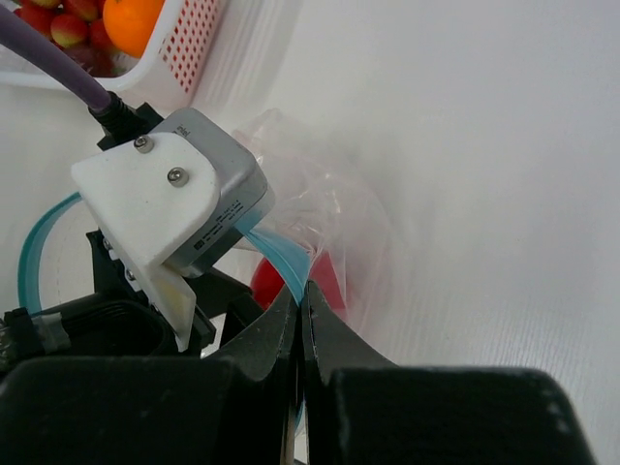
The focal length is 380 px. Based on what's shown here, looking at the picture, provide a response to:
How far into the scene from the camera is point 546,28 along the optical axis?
33.5cm

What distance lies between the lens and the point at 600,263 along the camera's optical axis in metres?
0.280

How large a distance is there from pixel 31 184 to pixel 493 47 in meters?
0.557

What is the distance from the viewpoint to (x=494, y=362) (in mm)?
284

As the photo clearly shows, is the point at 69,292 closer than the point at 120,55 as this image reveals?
Yes

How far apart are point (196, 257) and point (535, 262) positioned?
0.886 feet

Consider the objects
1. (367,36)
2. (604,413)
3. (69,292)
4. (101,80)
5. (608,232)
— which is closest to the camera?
(604,413)

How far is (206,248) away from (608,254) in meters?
0.299

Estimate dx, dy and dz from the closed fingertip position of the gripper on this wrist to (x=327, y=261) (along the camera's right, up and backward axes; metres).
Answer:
(0.019, -0.002, -0.185)

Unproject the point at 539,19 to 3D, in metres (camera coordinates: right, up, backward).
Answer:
(0.207, 0.195, -0.339)

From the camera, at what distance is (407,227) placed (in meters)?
0.329

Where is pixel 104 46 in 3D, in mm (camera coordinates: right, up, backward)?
(-250, 229, -456)

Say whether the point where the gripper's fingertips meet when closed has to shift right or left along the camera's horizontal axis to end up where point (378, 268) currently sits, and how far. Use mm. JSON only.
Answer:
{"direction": "right", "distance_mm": 63}

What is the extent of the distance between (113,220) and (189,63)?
357 millimetres

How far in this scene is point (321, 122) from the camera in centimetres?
37.9

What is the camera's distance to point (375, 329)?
31.6cm

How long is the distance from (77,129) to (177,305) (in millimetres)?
464

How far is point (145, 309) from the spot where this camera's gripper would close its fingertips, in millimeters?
62

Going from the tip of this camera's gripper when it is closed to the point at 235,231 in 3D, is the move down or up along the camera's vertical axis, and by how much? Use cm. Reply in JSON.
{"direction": "up", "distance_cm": 2.2}

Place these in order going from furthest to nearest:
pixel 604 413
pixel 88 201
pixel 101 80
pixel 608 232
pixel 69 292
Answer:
pixel 69 292
pixel 101 80
pixel 608 232
pixel 604 413
pixel 88 201

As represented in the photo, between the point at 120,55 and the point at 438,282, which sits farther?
the point at 120,55

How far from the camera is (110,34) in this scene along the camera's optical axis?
413mm

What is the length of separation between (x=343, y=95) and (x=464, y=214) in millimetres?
168

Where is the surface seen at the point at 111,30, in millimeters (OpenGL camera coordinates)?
(-216, 224, -409)

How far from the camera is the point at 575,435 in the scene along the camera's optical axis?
0.031 metres

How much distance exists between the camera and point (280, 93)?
40.2 centimetres
